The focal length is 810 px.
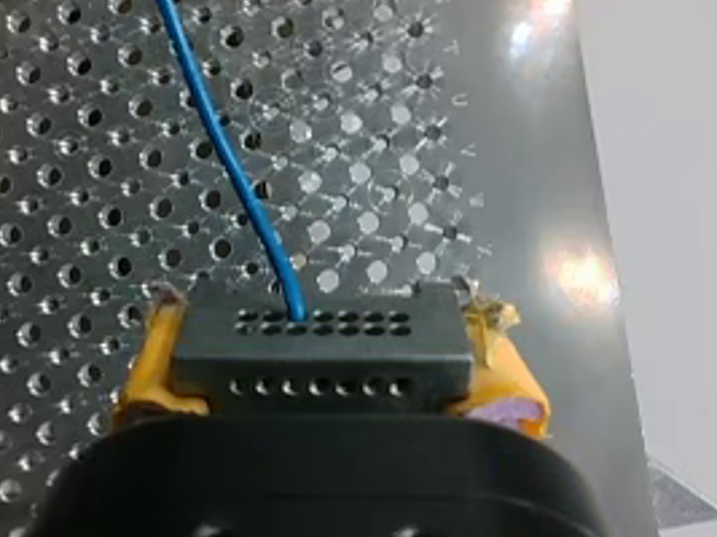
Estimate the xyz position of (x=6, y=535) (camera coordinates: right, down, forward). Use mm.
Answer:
(-143, 109, 321)

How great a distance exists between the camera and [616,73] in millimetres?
348

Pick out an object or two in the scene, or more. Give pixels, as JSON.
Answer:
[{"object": "blue cable", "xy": [216, 124]}, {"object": "black connector", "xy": [318, 371]}]

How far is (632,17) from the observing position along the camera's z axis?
1.138 ft

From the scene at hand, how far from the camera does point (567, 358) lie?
1.113ft

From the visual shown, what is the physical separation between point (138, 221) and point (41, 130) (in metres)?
0.06

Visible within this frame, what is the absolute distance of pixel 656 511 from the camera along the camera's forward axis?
35.2 centimetres

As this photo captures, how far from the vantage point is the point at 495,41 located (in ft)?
1.10

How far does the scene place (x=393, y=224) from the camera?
32.9cm

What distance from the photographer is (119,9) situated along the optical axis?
332 mm

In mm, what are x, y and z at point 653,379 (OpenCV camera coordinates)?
(128, 49, 357)

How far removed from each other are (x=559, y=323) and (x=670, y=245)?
63mm

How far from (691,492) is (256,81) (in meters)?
0.26

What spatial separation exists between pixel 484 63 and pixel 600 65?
0.171 ft

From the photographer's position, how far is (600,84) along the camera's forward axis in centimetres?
34.8
